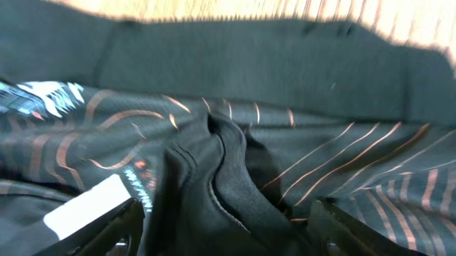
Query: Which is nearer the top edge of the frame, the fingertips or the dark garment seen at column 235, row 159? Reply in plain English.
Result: The dark garment seen at column 235, row 159 is closer to the top edge than the fingertips.
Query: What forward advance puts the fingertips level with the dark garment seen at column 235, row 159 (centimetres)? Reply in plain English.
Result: 1.5 cm.
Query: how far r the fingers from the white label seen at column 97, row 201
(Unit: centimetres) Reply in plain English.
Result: I'd put it at 6.3 cm.
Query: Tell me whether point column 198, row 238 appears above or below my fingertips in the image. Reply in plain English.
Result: In the image, point column 198, row 238 is below the fingertips.
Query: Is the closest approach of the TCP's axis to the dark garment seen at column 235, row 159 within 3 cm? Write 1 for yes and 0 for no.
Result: 1
